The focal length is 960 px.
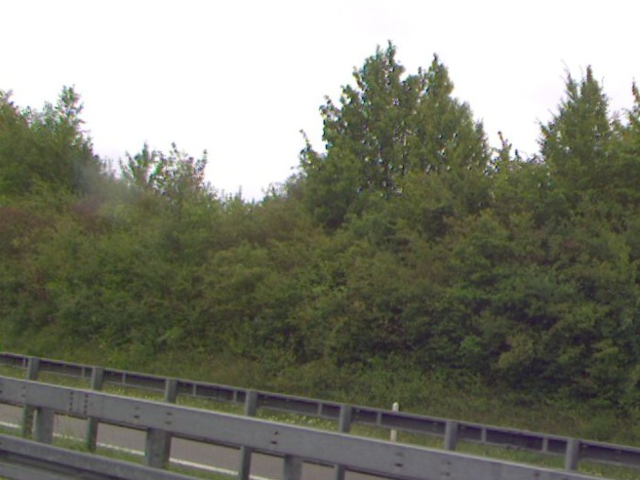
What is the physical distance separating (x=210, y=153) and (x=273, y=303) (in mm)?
13565

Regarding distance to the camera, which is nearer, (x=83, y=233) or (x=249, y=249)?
(x=249, y=249)

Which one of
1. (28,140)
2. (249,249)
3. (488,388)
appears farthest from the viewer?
(28,140)

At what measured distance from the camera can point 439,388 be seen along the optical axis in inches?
1004

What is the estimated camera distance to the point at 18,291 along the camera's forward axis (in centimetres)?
3988

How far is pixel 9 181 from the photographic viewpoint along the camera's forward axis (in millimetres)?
47258

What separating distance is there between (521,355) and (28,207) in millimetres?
27130

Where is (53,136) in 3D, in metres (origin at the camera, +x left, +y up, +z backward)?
(11.99, 4.37, -48.72)

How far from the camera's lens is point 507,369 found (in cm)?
2420

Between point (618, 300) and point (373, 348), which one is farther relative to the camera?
point (373, 348)

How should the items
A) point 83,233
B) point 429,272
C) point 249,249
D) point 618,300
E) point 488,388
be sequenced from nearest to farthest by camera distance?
point 618,300 < point 488,388 < point 429,272 < point 249,249 < point 83,233

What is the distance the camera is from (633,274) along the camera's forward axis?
2364 centimetres

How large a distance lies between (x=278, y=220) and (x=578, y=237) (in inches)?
450

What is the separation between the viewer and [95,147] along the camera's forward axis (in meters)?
48.9

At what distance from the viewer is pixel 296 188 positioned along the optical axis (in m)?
36.9

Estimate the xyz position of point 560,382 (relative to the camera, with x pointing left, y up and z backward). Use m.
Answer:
(-6.09, -3.43, -23.86)

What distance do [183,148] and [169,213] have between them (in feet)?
27.5

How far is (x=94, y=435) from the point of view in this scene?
1244cm

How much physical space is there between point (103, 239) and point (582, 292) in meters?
20.4

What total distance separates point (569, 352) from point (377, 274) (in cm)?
674

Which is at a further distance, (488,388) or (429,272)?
(429,272)

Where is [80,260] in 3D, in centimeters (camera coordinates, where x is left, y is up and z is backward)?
(895, -86, -3939)

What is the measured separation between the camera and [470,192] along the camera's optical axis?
28776mm
